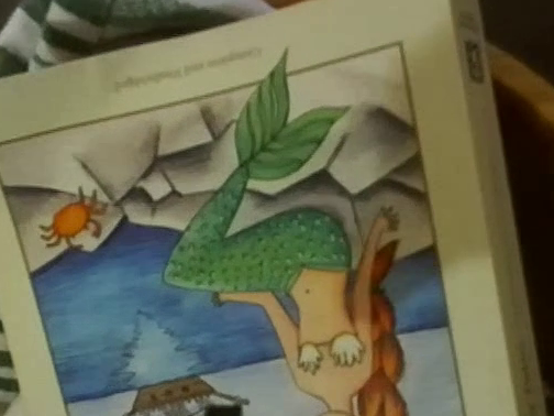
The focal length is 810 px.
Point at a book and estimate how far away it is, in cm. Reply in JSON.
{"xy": [229, 182], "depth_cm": 19.7}
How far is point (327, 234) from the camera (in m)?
0.192
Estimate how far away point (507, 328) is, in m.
0.183
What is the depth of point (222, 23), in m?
0.207
